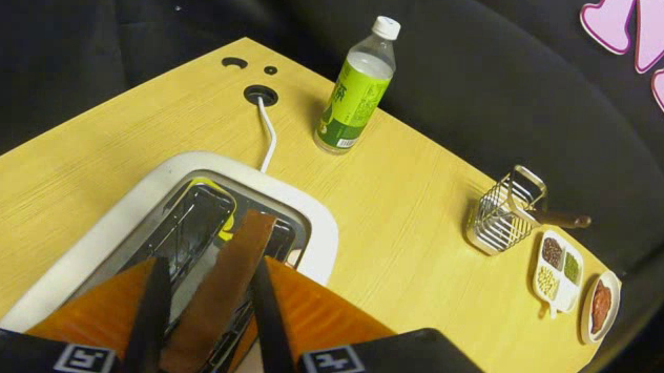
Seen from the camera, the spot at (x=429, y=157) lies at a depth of 571 millimetres.
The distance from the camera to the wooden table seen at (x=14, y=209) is 243 millimetres.
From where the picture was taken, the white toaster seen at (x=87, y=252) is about 135 millimetres away.
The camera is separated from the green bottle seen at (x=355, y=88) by 407 millimetres.
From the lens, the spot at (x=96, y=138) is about 345 millimetres away.
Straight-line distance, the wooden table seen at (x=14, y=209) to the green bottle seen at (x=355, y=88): 424 millimetres.
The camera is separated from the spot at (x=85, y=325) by 77 millimetres.
